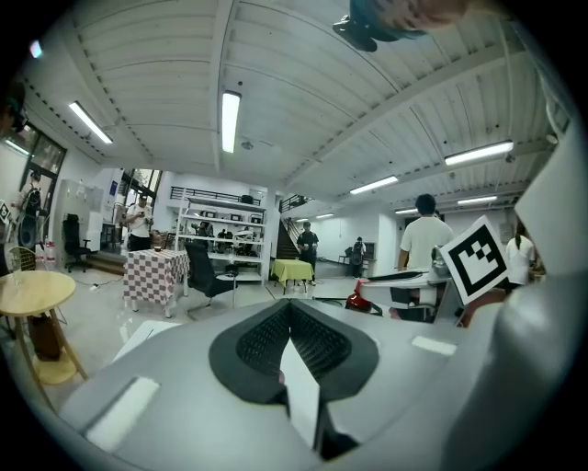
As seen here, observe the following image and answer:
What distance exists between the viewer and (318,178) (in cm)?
361.2

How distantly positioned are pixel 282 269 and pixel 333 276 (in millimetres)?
2765

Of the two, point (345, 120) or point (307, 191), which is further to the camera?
point (307, 191)

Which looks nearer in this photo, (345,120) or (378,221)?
(345,120)

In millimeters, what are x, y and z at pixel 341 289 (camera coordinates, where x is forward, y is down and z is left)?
(3348, 1444, -1310)

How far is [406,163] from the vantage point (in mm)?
2244

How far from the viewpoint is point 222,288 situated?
1.534 meters

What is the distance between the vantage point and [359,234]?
16.397 ft

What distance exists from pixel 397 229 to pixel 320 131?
508.1cm

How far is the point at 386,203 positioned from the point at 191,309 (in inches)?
245.16

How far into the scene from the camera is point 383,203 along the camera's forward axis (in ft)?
14.790

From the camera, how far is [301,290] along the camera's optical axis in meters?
3.128

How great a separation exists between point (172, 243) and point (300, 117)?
5.437m

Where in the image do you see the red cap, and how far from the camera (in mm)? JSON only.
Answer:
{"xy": [359, 297], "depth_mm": 195}

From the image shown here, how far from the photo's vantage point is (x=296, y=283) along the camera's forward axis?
11.631 feet

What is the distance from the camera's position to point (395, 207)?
449.5 cm

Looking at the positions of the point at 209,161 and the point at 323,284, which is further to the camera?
the point at 323,284

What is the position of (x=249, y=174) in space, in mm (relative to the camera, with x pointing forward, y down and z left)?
(3637, -1670, 1160)
